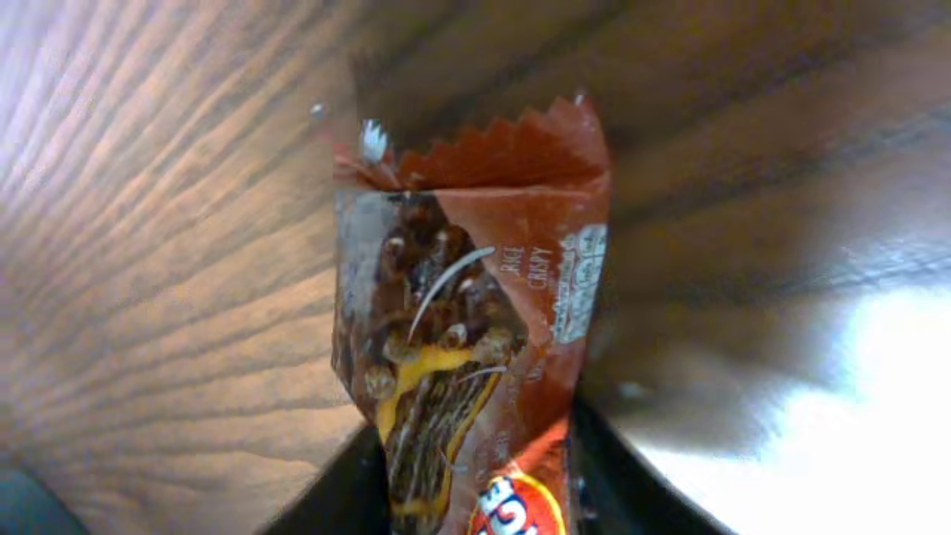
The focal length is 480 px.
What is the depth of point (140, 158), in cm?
12.1
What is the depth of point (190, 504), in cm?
21.3
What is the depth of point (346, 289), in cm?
7.9
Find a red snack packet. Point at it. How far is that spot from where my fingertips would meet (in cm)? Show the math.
Where the fingertips would meet: pixel (470, 442), depth ≈ 9.5 cm
Red snack packet: pixel (473, 231), depth ≈ 7.3 cm
Forward = object depth − fingertip depth = 7.3 − 9.5 = -2.2 cm
Right of the fingertips ≈ 0.1 cm
Down from the fingertips ≈ -4.0 cm
Distance = √(forward² + right² + down²) = √((-2.2)² + 0.1² + (-4.0)²) = 4.6 cm
